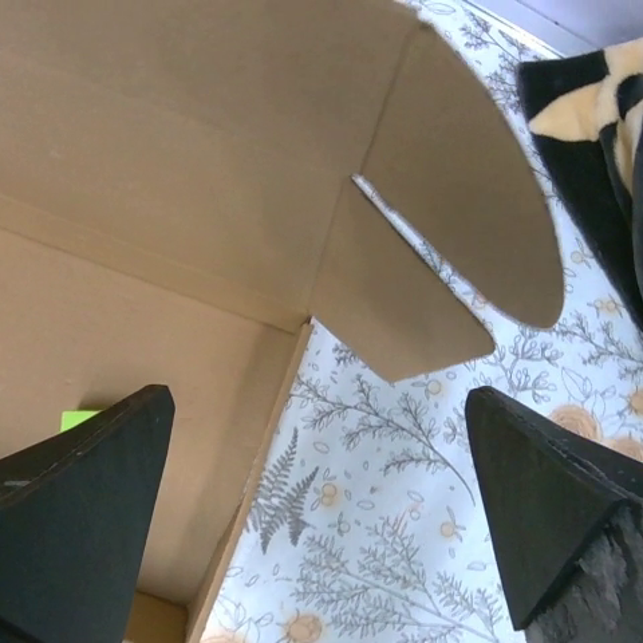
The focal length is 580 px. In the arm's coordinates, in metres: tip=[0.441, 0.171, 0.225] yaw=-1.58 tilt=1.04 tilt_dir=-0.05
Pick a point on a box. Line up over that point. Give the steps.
Box: at (200, 200)
Spot straight below the gripper: (297, 413)
Gap right in the image: about -0.038 m
Gap up in the image: about 0.067 m
Image right, in the arm's axes = (cos(yaw), sin(yaw)) = (cos(-1.58), sin(-1.58)) = (-0.009, -1.000)
Image up, in the arm's axes = (-sin(yaw), cos(yaw)) = (1.000, -0.009)
Move = gap right * image right + gap up * image up = -0.038 * (-0.009, -1.000) + 0.067 * (1.000, -0.009) = (0.067, 0.037) m
Target = tip + move = (0.441, 0.171) + (0.067, 0.037) = (0.508, 0.208) m
Length of the move = sqrt(0.067^2 + 0.037^2) = 0.077 m
Lined up before moving (within 0.02 m)? 0.077 >= 0.02, so no
